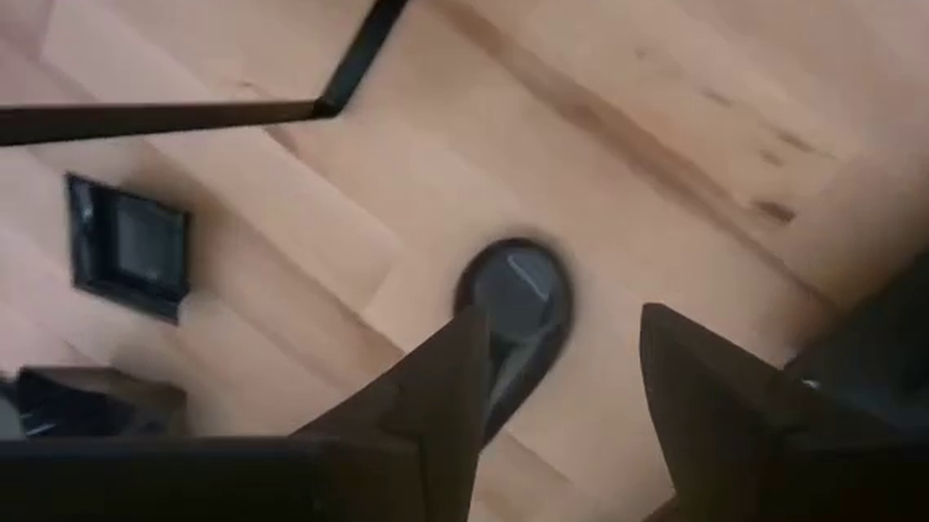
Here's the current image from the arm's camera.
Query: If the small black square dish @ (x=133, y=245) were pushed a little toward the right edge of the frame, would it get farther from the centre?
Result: No
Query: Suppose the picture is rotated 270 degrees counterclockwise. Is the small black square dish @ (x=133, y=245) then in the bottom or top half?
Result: Top
